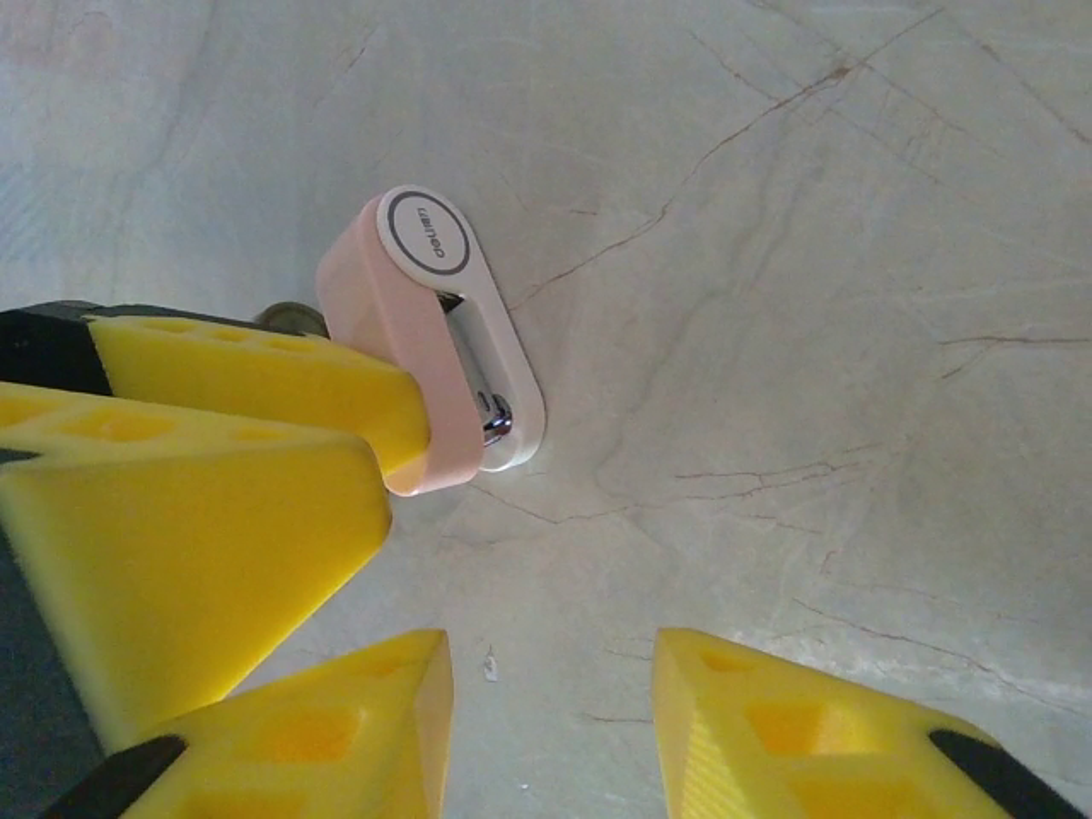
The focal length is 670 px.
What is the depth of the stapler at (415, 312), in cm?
14.6
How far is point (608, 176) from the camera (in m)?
0.13
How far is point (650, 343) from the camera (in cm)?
13.3
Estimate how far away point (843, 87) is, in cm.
10.2
